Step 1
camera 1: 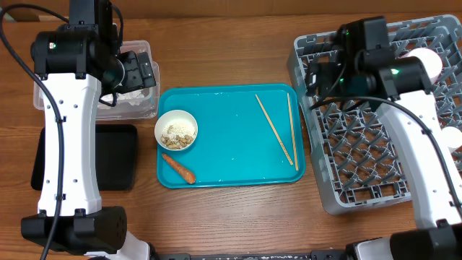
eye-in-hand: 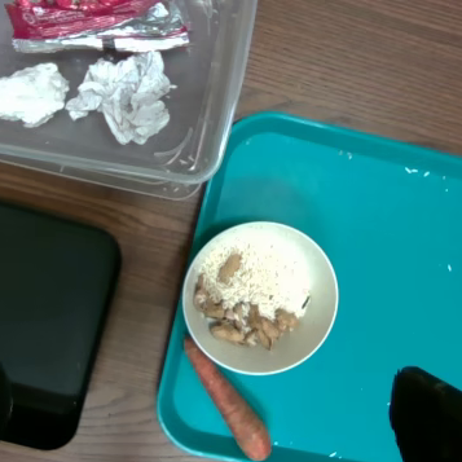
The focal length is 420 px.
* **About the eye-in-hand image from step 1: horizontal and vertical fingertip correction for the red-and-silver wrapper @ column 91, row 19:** Left: 8 centimeters, up: 8 centimeters.
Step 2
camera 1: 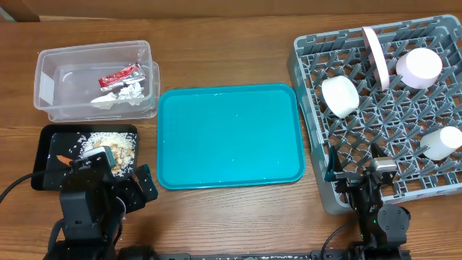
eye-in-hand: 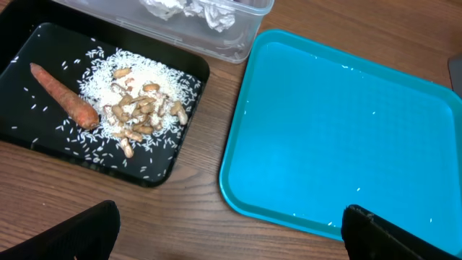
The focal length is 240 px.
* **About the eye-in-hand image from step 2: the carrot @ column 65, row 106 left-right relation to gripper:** Left.
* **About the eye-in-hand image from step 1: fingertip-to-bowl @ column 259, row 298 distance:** 25 centimeters.
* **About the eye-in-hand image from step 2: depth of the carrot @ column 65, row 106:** 29 centimeters.
